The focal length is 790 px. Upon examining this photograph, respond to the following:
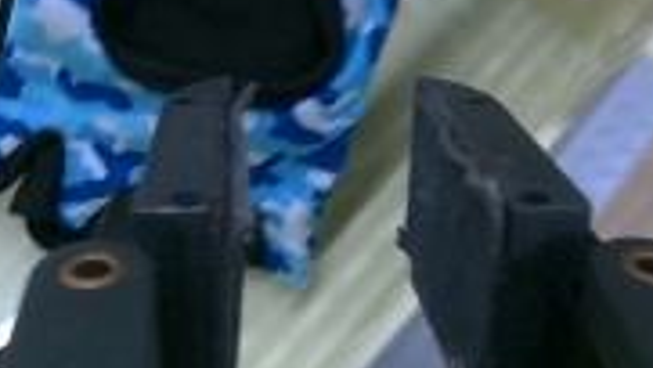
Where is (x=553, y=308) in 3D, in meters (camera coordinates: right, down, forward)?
(0.021, 0.011, 0.078)

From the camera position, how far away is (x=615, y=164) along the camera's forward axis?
138mm

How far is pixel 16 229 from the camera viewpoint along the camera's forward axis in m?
0.21

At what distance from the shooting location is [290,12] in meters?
0.17

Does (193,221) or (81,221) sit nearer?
(193,221)

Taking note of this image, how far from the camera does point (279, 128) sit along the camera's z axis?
0.19m

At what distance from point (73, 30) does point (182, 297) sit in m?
0.11

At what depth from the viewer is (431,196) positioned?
0.10 metres

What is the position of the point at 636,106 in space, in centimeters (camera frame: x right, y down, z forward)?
(5.4, -1.4, 14.2)

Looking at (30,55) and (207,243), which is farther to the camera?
(30,55)

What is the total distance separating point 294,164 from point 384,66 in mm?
55

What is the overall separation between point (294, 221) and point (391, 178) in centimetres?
3.8

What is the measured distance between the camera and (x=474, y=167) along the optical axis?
0.08 meters

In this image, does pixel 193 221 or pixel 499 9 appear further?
pixel 499 9

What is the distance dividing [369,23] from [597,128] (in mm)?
61

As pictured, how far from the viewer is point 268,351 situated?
8.01 inches

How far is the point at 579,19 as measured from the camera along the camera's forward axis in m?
0.23
